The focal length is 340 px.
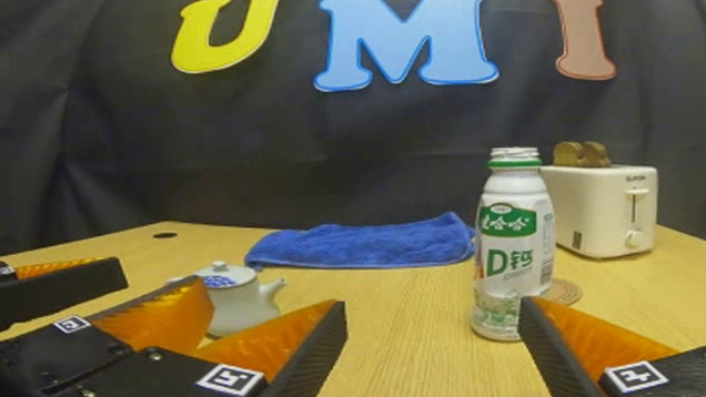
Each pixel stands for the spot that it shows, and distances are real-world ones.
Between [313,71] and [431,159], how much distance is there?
30.8 centimetres

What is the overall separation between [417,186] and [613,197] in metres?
0.359

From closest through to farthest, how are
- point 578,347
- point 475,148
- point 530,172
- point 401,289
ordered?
point 578,347, point 530,172, point 401,289, point 475,148

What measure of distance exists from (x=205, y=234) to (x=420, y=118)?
507 mm

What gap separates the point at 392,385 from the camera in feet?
0.618

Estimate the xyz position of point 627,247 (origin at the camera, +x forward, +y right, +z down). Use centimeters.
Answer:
(33.4, 36.7, 8.0)

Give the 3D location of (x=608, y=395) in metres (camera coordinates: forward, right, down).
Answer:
(0.051, 0.063, 0.061)

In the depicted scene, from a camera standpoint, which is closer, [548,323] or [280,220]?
[548,323]

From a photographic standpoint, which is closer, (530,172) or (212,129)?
(530,172)

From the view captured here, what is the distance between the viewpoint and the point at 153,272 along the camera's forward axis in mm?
436

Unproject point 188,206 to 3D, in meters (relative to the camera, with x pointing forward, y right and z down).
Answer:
(0.730, -0.401, 0.023)

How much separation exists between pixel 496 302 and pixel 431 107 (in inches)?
18.35

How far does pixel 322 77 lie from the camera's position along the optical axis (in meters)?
0.620

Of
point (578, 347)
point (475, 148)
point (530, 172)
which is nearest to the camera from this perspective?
point (578, 347)

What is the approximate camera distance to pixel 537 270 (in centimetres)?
21.1

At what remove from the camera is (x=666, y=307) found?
0.615ft

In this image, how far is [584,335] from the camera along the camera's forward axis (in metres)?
0.090

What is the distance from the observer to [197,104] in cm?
69.0

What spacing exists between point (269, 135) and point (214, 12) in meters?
0.415

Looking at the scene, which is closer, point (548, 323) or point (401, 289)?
point (548, 323)

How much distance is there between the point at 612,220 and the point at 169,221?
880mm

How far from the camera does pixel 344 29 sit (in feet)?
1.935

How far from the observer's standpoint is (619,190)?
0.341m
